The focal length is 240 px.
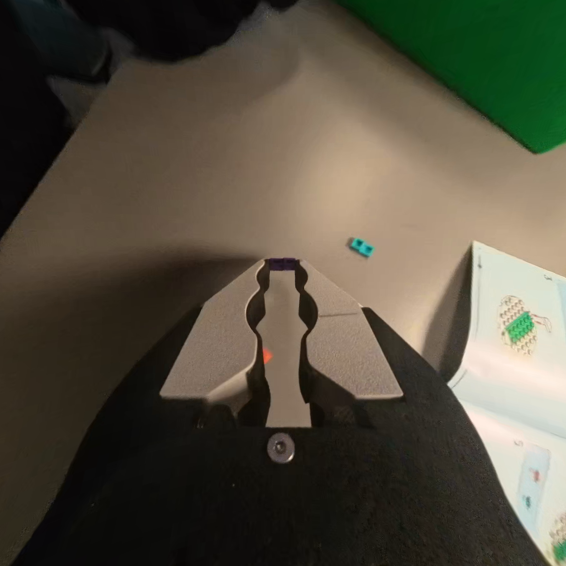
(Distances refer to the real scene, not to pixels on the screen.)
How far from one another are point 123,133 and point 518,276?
12.54 inches

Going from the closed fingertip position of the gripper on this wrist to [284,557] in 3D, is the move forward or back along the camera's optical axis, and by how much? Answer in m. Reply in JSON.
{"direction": "back", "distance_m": 0.116}

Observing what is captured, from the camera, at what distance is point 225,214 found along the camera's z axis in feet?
0.58

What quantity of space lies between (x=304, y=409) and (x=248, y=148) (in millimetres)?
198

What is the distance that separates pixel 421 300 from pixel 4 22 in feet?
1.07

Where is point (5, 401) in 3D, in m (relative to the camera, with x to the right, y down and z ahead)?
(-0.177, 0.075, 0.151)

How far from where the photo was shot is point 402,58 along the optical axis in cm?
20.6

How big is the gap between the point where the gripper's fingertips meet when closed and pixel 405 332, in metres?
0.10

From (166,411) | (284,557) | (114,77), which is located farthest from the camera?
(114,77)

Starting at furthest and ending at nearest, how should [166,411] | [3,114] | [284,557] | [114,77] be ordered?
[114,77], [3,114], [166,411], [284,557]

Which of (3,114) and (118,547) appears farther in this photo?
(3,114)

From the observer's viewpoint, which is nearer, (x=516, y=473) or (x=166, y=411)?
(x=166, y=411)

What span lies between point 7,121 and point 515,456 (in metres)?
0.41

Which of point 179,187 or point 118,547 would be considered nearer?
point 118,547

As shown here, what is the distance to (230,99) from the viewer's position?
191 mm

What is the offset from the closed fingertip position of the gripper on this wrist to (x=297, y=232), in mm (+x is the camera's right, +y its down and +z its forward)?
(11, -25, 26)

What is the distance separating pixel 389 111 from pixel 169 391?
0.25 metres

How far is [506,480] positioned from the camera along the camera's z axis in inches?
6.41

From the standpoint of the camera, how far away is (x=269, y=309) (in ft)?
0.56

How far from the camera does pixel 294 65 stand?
199 millimetres

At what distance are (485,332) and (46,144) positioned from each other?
343 millimetres

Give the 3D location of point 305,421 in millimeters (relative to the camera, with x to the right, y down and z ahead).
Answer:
(15, 94, 162)

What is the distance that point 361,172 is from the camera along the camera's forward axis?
7.45 inches

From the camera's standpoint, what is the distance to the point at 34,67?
16.7 centimetres

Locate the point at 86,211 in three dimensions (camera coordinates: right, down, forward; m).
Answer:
(-0.141, -0.051, 0.171)

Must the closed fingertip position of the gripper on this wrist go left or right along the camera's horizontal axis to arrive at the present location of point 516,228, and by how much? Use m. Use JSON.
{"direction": "right", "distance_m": 0.188}

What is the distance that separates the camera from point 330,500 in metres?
0.04
